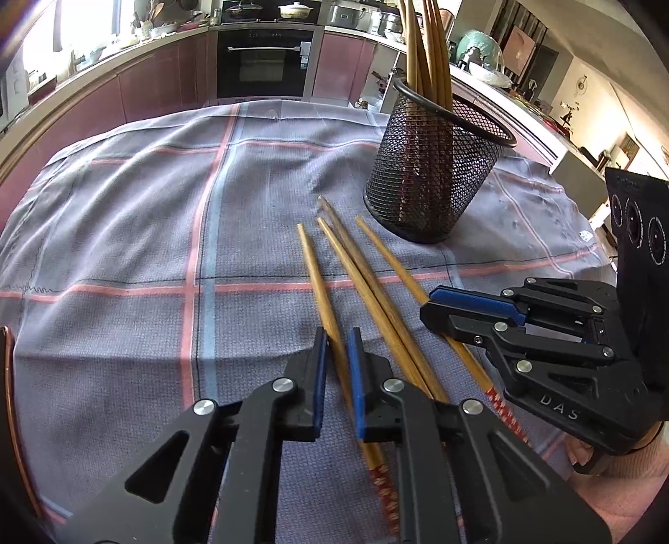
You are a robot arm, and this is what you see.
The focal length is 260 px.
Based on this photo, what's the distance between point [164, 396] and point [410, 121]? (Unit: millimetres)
Estimated: 197 mm.

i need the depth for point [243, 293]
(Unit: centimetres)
Its depth is about 13.3 cm.

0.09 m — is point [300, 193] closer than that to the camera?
no

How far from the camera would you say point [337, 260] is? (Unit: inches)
Somewhere near 6.2 in.

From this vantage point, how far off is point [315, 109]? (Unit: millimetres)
The camera is 272 mm from point [315, 109].

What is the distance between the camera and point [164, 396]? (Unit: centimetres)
I'd say 9.2 cm.

